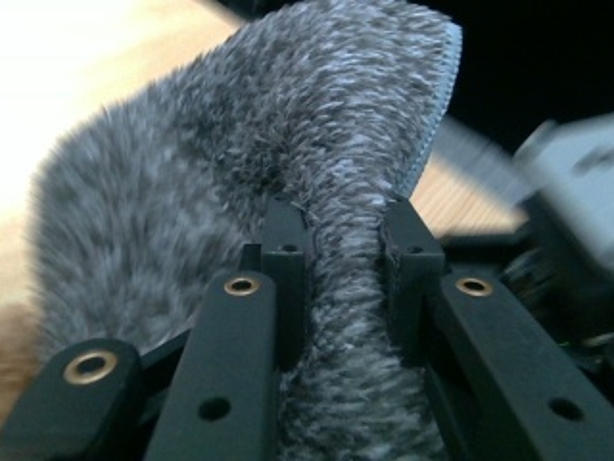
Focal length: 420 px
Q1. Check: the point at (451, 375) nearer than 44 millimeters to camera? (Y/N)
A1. N.

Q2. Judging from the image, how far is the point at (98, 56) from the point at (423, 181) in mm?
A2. ~292 millimeters.

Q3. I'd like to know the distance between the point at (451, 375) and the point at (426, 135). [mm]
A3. ~60 millimeters.

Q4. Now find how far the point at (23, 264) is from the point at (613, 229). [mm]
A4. ~266 millimeters.

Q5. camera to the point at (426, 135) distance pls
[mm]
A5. ~106 millimeters.

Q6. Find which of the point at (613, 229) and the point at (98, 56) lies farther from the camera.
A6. The point at (98, 56).

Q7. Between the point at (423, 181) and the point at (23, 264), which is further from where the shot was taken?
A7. The point at (423, 181).

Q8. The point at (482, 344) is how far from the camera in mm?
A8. ~61 millimeters.

